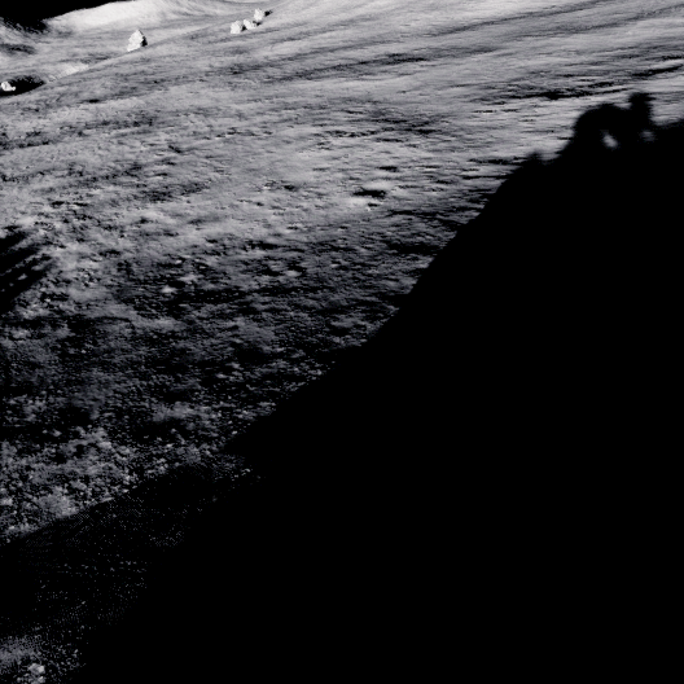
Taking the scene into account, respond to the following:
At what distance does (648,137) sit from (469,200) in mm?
8591

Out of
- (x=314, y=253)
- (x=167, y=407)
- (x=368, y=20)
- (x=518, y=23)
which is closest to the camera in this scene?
(x=167, y=407)

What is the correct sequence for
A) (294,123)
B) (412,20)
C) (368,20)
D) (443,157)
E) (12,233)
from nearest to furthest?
1. (443,157)
2. (12,233)
3. (294,123)
4. (412,20)
5. (368,20)

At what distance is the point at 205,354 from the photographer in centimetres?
1081

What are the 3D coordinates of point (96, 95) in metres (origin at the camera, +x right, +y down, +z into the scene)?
(-35.59, -35.82, 58.55)

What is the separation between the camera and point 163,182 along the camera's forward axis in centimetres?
2427

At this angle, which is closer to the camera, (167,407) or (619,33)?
(167,407)

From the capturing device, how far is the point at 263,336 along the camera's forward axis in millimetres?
10855

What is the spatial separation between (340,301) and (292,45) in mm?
70906

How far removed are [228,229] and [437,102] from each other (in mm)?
19101

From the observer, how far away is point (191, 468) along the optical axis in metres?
7.61

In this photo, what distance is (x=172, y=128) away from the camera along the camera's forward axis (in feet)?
113

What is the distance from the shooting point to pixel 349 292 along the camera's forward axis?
11.8 metres

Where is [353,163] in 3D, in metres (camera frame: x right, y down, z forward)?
(0.58, -9.46, 21.54)

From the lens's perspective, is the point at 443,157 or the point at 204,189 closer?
the point at 443,157

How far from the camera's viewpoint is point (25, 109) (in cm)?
5779

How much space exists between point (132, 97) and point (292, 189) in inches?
1806

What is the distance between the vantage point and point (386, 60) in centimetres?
4313

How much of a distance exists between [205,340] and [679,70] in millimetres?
31881

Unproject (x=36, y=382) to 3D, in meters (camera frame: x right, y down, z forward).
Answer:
(-8.32, 1.09, 11.40)

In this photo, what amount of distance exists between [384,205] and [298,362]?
10.00m

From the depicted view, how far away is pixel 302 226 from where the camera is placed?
55.1ft

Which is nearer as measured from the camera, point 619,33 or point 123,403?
point 123,403
